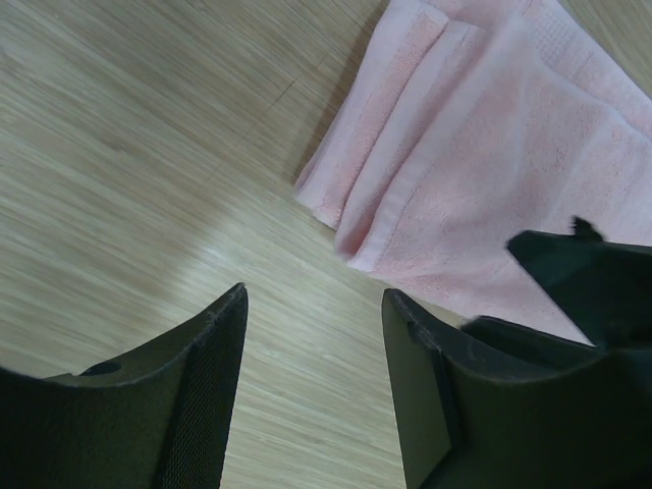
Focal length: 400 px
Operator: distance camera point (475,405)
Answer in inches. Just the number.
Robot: 2.5
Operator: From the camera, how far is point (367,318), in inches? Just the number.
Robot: 12.0
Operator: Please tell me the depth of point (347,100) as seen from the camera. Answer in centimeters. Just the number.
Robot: 24.5
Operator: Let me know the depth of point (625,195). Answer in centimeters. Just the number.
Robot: 32.7
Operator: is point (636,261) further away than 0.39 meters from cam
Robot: No
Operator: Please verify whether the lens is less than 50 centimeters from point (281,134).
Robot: Yes
